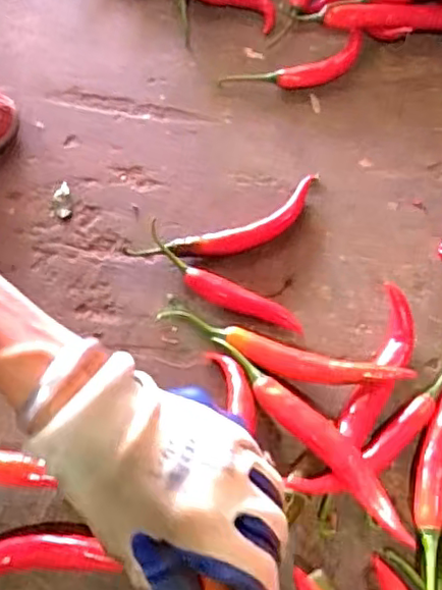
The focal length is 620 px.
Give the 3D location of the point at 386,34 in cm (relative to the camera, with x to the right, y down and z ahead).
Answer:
(15.7, -24.7, 55.4)

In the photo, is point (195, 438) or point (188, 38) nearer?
point (195, 438)

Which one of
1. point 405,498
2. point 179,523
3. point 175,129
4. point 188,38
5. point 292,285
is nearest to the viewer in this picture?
point 179,523

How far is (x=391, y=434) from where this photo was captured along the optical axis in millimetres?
409

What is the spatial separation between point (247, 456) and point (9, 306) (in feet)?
0.466

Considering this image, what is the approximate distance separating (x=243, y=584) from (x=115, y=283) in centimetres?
24.4

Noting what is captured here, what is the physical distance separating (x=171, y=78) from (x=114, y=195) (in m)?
0.137

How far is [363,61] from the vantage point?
556 mm

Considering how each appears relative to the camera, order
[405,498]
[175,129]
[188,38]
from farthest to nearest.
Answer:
[188,38], [175,129], [405,498]

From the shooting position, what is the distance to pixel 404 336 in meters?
0.434

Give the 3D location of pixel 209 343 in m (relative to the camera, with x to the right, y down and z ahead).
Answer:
(-0.008, 0.033, 0.448)

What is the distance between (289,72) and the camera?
1.762ft

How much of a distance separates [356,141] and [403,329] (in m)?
0.181

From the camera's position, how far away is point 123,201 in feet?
1.666

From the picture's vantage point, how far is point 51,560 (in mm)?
394

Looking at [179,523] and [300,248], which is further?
[300,248]

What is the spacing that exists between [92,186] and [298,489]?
0.289 metres

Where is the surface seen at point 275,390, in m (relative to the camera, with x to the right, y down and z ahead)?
(0.036, 0.060, 0.410)

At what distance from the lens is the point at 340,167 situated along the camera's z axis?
1.670 feet

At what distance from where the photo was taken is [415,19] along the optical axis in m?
0.553

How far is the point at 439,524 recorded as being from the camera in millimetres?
379

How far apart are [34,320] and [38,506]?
159 mm

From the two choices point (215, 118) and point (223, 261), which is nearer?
point (223, 261)
